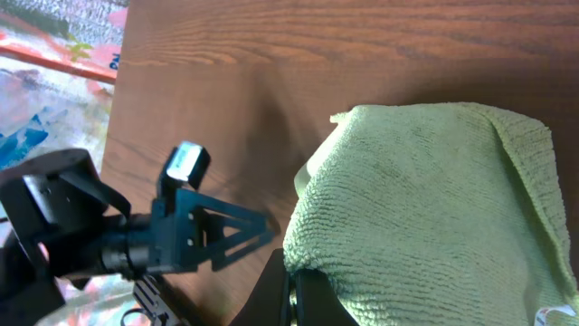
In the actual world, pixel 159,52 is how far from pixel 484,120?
Around 23.7 inches.

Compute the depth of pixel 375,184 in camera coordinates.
Around 4.2 inches.

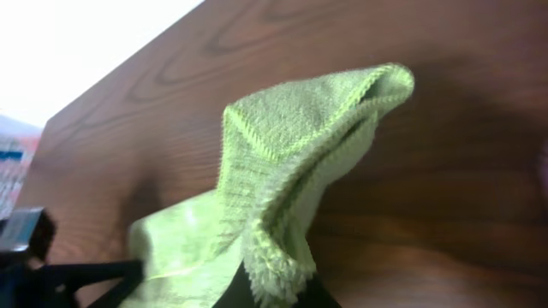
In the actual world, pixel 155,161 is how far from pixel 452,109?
Around 11.9 inches.

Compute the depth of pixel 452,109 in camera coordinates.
Around 5.9 inches.

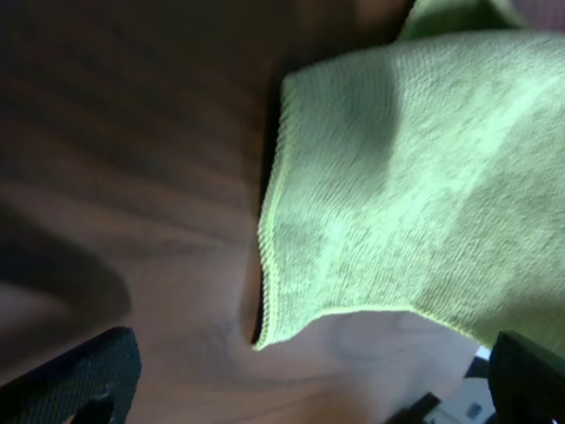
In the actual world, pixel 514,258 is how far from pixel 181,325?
Around 5.7 inches.

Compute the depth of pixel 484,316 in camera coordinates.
Around 7.0 inches.

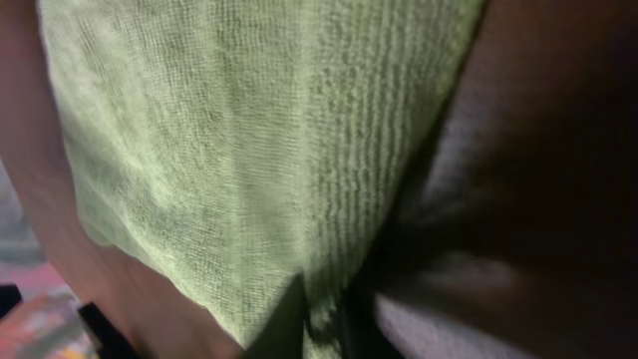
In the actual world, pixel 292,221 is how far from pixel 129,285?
Around 10.3 inches.

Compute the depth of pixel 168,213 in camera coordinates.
Around 5.7 inches.

